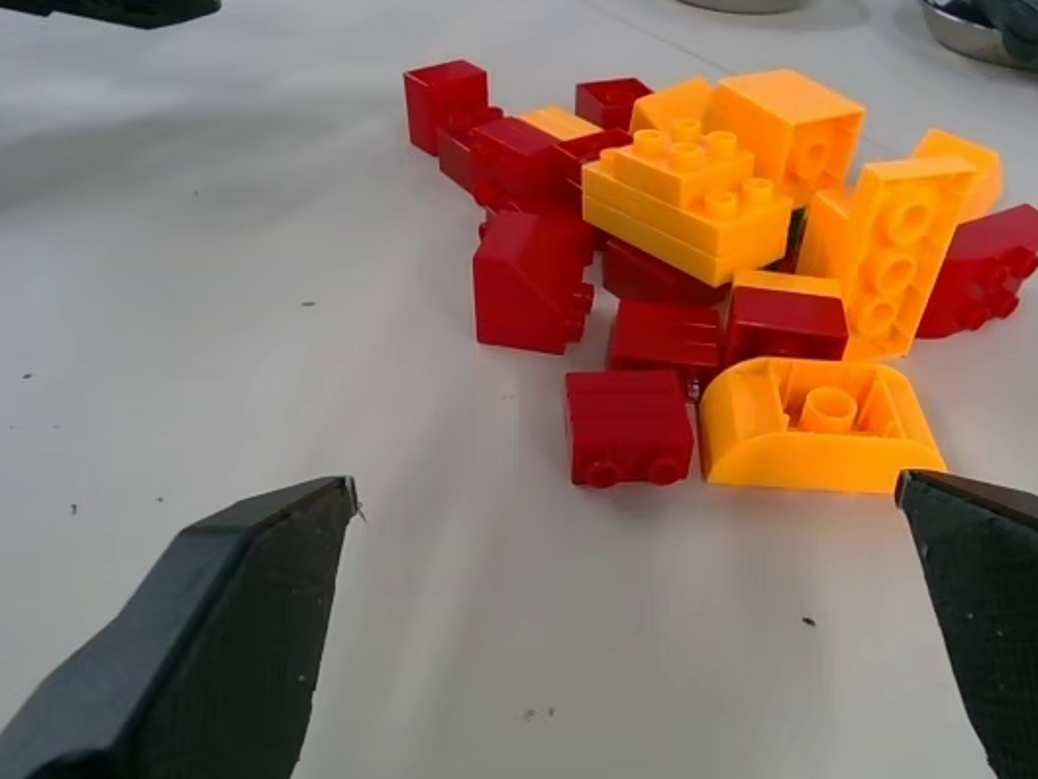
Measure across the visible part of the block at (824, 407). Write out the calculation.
Real size ≈ 3.2 cm
Edges: (820, 488), (827, 362)
Apparent size = √((827 - 820)² + (488 - 362)²) = 126 px
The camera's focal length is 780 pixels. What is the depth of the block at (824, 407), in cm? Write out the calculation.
Distance = focal length · real size / apparent size = 780 · 3.2 / 126 = 19.8 cm
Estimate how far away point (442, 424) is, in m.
0.213
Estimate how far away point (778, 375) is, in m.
0.198
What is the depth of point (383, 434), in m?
0.209
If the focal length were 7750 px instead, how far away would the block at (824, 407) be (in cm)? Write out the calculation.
Distance = focal length · real size / apparent size = 7750 · 3.2 / 126 = 196.8 cm
